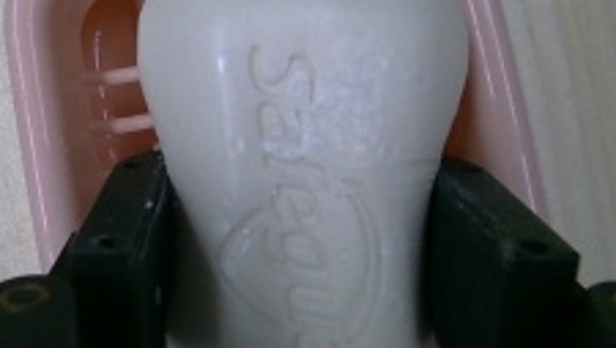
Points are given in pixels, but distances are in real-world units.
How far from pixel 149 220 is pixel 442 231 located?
39mm

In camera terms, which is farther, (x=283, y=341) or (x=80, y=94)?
(x=80, y=94)

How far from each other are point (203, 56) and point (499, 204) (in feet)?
0.14

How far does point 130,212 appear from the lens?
74mm

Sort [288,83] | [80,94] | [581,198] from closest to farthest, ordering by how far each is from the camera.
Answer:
[288,83] → [80,94] → [581,198]

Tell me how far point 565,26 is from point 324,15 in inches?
3.51

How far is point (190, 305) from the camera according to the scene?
7.6 cm

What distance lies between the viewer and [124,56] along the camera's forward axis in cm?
10.8

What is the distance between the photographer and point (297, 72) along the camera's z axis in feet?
0.23

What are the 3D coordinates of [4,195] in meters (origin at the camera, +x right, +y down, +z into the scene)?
(-0.070, 0.005, 0.129)

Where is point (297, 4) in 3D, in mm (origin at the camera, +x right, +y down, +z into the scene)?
(-1, -20, 70)

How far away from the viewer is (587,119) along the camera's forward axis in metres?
0.14

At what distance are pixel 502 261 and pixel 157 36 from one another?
4.9 cm

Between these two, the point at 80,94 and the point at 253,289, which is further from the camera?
the point at 80,94

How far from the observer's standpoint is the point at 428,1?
75 millimetres

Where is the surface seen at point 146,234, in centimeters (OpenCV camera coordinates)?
(-2.0, 0.7, 7.1)

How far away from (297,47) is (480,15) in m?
0.05

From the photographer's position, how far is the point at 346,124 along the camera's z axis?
70 mm

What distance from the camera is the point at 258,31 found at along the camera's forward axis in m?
0.07

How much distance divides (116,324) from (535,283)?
0.05m

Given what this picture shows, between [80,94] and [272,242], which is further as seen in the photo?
[80,94]

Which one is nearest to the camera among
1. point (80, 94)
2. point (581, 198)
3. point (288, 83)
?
point (288, 83)

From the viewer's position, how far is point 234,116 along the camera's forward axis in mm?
69
